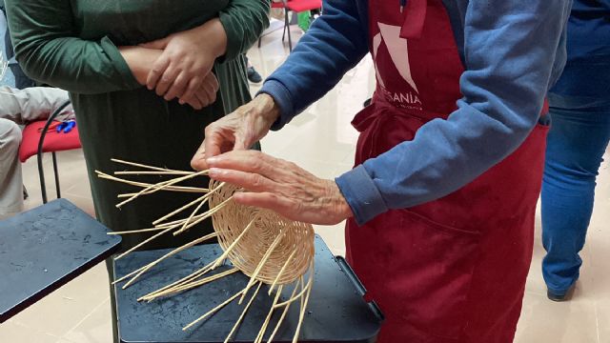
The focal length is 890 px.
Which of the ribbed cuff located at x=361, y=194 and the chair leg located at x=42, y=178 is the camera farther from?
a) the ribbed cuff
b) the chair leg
b
